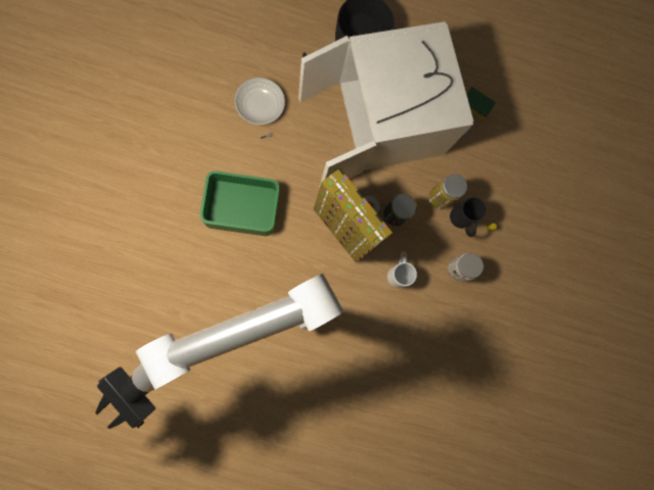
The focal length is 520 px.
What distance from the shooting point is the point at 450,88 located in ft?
4.47

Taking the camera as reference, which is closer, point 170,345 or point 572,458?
point 170,345

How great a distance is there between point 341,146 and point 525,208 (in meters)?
0.59

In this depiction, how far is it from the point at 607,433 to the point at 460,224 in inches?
29.19

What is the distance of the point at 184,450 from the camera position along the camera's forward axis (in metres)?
1.40

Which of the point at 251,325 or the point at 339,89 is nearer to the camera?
the point at 251,325

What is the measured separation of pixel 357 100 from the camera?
158.4 cm

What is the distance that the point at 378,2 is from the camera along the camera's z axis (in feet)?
5.14

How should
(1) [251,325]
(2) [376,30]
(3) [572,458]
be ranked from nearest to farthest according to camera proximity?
(1) [251,325], (3) [572,458], (2) [376,30]

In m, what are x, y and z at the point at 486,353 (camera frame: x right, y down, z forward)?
(0.465, 0.316, 1.517)

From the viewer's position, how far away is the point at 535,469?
1.48 metres

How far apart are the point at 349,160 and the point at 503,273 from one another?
595 millimetres

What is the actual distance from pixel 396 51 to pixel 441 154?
0.36 meters

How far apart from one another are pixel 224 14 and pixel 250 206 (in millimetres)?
610

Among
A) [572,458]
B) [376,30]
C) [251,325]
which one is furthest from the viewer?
[376,30]

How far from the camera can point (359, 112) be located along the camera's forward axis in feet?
5.18

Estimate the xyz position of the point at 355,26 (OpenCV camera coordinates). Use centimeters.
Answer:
(8.8, -68.6, 163.3)

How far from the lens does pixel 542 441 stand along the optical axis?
4.898 feet

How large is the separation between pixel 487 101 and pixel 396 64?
0.40 metres

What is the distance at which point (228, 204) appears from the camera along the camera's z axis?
1.51m

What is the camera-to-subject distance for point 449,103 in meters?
1.36

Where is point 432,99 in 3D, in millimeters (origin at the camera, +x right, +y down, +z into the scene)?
(273, -376, 1348)
